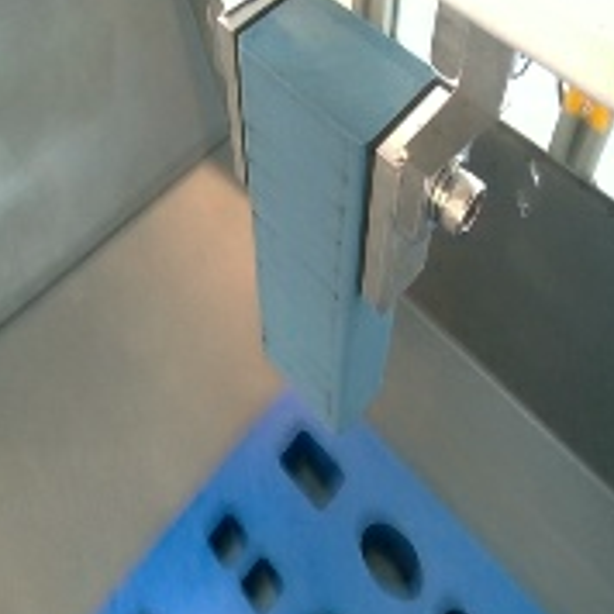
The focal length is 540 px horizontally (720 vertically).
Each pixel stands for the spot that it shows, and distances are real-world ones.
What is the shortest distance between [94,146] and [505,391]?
1.391 ft

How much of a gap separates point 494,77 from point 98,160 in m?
0.506

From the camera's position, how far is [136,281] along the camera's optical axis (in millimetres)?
516

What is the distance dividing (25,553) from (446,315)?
37.3 centimetres

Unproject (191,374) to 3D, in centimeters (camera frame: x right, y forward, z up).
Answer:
(-10.1, 46.9, -4.4)

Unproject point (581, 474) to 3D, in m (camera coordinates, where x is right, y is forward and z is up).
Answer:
(0.218, 0.429, -0.100)

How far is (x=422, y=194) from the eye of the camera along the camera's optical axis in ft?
0.350

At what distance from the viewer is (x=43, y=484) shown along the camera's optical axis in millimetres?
422

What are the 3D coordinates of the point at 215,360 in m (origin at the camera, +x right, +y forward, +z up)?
(-0.081, 0.475, -0.036)

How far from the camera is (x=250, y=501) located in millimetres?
366

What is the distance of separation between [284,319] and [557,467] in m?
0.348

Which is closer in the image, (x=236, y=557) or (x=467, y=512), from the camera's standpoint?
(x=236, y=557)

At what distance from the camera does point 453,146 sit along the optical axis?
0.106 meters

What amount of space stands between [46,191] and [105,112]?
0.274 feet

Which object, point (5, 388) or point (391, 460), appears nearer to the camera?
point (391, 460)

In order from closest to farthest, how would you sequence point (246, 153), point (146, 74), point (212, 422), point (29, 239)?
point (246, 153)
point (212, 422)
point (29, 239)
point (146, 74)

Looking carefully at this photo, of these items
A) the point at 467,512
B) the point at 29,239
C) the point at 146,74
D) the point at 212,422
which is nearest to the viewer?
the point at 467,512

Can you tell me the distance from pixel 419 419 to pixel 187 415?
7.64 inches

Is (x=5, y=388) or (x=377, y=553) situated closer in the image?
(x=377, y=553)

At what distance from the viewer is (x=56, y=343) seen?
484mm

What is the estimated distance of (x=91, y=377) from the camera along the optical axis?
1.532 feet

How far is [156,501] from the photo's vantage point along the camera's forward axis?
417 millimetres

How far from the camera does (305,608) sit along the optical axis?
335mm
